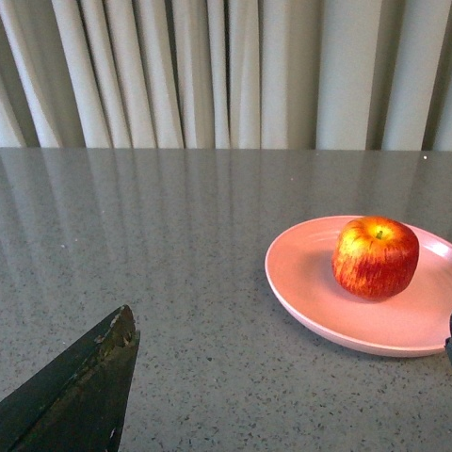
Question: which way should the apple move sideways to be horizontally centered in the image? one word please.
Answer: left

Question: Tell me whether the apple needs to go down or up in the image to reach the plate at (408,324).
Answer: down

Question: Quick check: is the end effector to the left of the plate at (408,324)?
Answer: yes

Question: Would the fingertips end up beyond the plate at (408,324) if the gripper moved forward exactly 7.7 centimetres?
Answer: no

